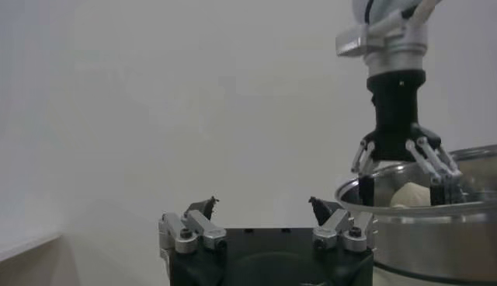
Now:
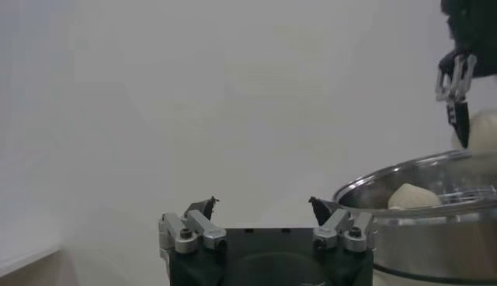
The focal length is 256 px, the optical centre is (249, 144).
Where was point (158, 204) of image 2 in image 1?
[158, 195]
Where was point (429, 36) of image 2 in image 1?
[439, 34]
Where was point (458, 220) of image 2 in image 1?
[463, 220]
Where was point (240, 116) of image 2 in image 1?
[243, 110]
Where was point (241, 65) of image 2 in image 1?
[245, 58]
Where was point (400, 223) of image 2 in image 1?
[403, 221]
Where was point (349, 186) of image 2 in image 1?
[352, 183]
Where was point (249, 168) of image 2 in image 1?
[251, 162]
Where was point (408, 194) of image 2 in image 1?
[412, 193]
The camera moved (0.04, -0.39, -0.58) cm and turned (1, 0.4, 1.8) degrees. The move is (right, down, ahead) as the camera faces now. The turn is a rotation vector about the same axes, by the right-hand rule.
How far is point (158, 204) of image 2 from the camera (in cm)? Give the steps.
Match in image 1: (158, 195)
Lens distortion: small
With the camera's turn undone = (158, 195) rotated by (-1, -0.4, -1.8) degrees = (157, 203)
Shift in x = 157 − 158 = -1 px, too small to triangulate
Estimated depth ≈ 66.5 cm
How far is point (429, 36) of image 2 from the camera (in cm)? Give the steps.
Match in image 1: (439, 34)
Lens distortion: small
With the camera's turn undone = (439, 34) rotated by (-1, -0.4, -1.8) degrees = (431, 34)
Shift in x = 431 − 429 = 2 px, too small to triangulate
Estimated depth ≈ 67.2 cm
